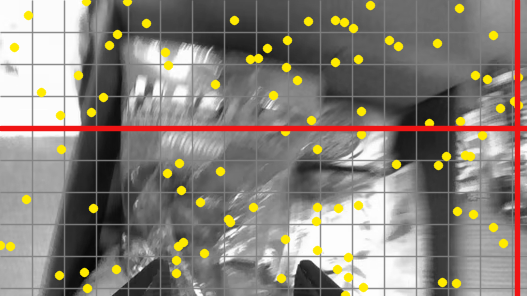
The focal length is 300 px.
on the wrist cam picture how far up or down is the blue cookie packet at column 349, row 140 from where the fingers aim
0.3cm up
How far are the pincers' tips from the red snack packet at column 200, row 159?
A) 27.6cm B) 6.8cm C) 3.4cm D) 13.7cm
B
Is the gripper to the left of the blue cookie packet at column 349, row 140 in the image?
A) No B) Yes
B
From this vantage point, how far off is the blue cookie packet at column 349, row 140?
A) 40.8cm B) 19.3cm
B
